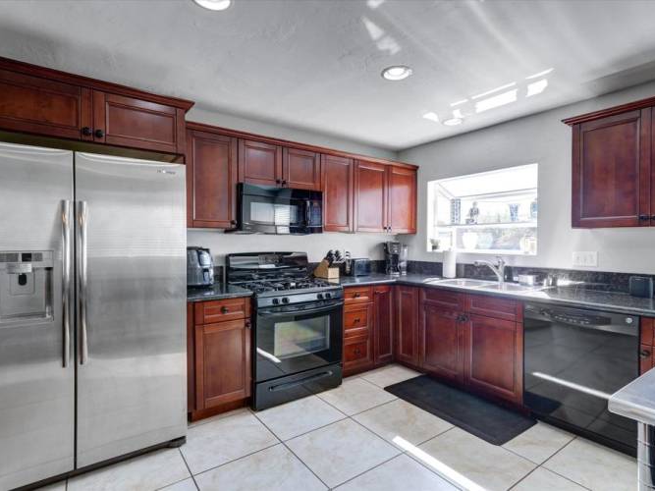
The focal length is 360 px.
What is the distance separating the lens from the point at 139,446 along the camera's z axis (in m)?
2.27

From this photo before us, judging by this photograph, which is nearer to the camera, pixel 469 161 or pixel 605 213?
pixel 605 213

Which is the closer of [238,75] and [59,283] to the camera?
[59,283]

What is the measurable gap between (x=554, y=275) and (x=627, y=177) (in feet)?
3.27

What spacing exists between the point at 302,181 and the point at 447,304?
69.3 inches

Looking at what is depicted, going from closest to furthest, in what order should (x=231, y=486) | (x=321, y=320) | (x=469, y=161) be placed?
(x=231, y=486) < (x=321, y=320) < (x=469, y=161)

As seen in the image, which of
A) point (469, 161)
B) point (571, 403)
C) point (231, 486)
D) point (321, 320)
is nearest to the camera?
point (231, 486)

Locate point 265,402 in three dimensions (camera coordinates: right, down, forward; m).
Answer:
(-0.47, 1.21, 2.84)

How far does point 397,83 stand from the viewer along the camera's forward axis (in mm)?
2613

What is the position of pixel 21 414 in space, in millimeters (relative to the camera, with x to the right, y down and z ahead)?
(-1578, 875, 1965)

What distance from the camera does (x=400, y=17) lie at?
6.04ft

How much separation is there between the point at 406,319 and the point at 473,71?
2.27 metres

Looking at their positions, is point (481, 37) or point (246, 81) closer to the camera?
point (481, 37)

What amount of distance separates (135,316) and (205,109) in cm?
189

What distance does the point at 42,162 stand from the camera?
6.53 feet

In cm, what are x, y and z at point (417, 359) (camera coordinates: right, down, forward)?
(88, 110, 348)

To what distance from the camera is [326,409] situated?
282 cm

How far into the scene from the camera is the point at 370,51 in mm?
2181

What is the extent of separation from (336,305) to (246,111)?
1.90 meters

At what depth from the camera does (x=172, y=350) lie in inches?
93.0

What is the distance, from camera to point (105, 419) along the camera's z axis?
217 cm

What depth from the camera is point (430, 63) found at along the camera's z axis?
2.29 metres

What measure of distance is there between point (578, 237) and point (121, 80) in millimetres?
3701
